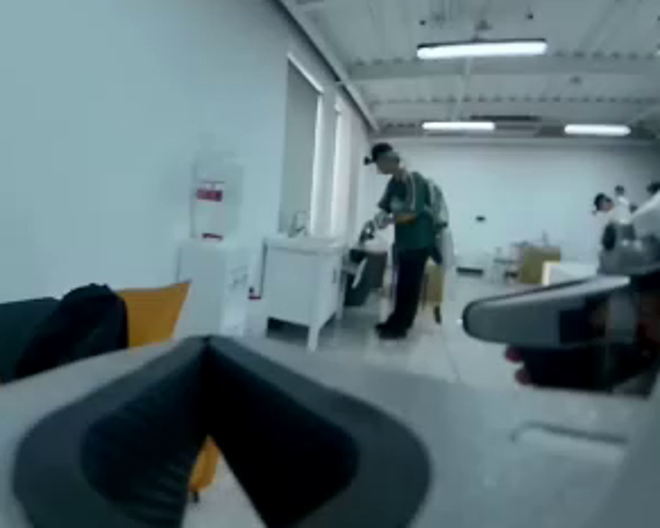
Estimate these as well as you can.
how far away is the spot at (x=57, y=295) from the camera in this shot 1.03 m
What's the straight distance from the spot at (x=255, y=254) over to the spot at (x=273, y=23)? 1.96 m
Which is more close to camera, the spot at (x=255, y=254) or the spot at (x=404, y=50)? The spot at (x=255, y=254)
